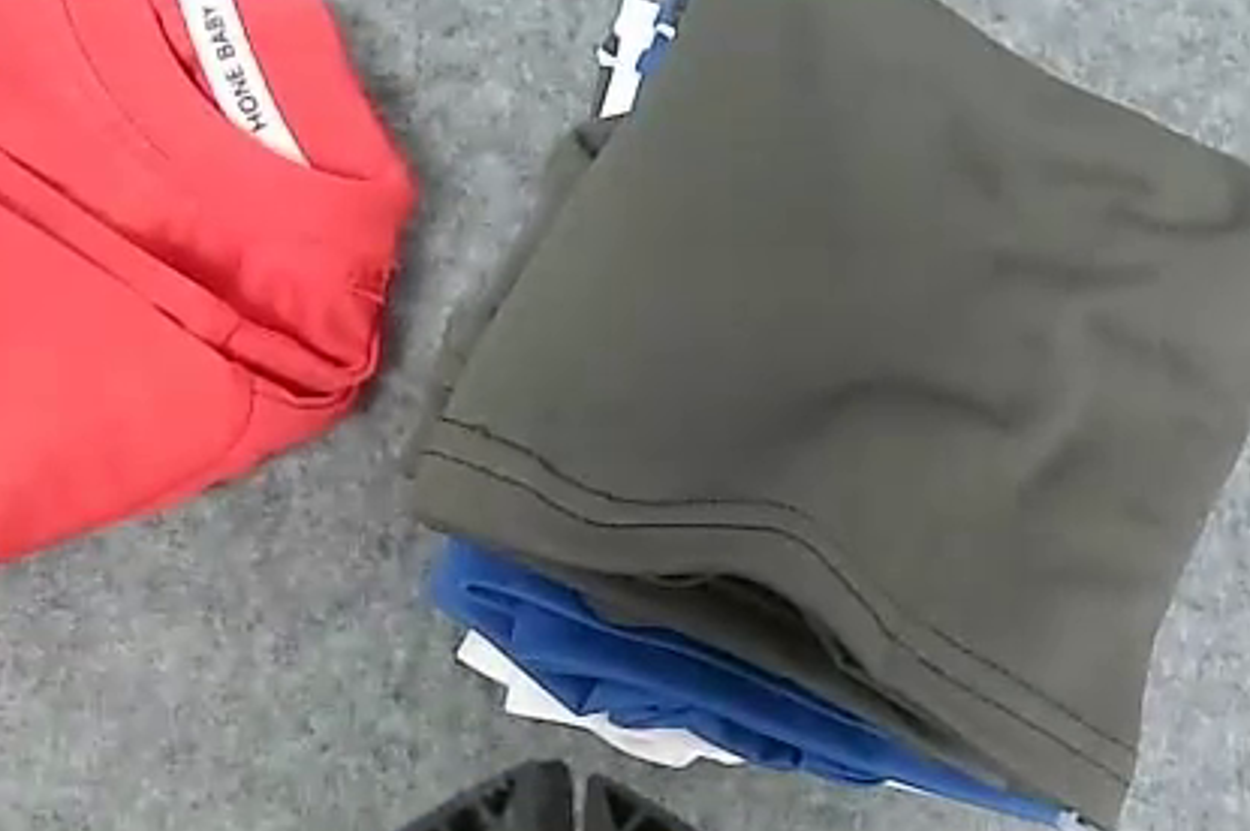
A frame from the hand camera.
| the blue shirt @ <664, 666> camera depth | 27 cm |
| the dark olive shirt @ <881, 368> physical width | 16 cm |
